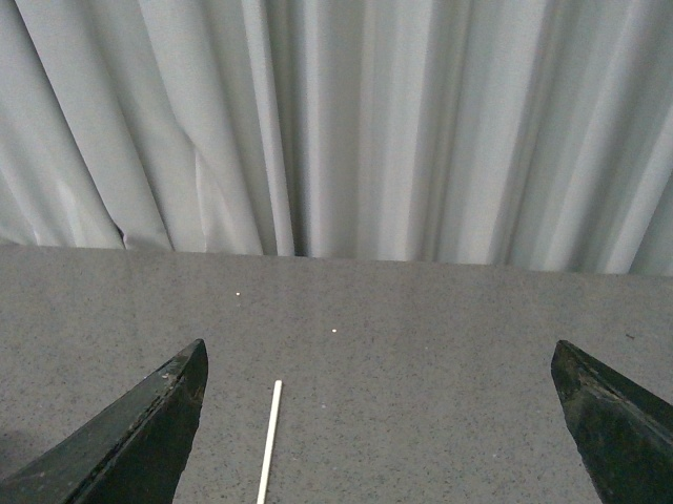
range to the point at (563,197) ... 64.0 centimeters
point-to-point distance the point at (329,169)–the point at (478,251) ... 28.6 centimeters
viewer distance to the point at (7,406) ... 44.0 centimeters
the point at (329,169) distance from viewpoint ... 64.1 centimeters
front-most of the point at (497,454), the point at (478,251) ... the point at (497,454)
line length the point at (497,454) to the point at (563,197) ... 41.9 centimeters
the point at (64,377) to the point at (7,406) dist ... 5.5 centimeters
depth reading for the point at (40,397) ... 45.0 centimeters
